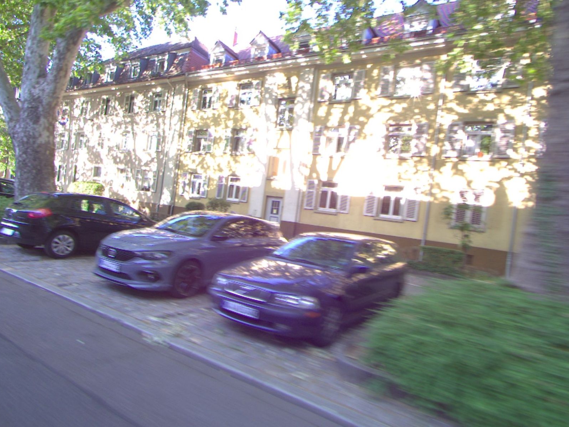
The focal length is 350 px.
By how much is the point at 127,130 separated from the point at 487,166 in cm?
2573

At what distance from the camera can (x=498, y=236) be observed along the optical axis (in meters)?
14.5

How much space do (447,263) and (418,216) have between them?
460 cm

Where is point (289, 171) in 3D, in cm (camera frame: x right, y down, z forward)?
(28, -232, 2017)

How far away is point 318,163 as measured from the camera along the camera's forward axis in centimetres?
1940

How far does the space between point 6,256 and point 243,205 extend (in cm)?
1474

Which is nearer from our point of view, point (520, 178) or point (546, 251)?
point (546, 251)

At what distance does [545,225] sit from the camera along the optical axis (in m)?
4.10

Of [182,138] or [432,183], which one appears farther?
[182,138]

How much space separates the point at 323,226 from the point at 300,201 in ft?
6.52

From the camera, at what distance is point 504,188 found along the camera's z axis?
14526mm

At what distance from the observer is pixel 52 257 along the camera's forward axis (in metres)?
7.92

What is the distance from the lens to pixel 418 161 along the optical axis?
16.5 m

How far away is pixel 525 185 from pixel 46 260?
1652 centimetres

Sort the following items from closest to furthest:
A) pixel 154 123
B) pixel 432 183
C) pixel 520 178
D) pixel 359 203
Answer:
pixel 520 178, pixel 432 183, pixel 359 203, pixel 154 123

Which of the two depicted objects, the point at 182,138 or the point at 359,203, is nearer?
the point at 359,203

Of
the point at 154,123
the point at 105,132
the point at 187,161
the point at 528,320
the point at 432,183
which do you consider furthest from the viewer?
the point at 105,132

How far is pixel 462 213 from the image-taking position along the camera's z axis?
1530 centimetres

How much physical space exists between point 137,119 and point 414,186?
22072 millimetres

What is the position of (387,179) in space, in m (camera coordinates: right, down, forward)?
(5.11, -1.63, 17.26)

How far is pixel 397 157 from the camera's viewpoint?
17.0 metres

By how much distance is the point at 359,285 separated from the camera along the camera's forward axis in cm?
510

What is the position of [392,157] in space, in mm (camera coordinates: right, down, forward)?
(5310, -2640, 17166)
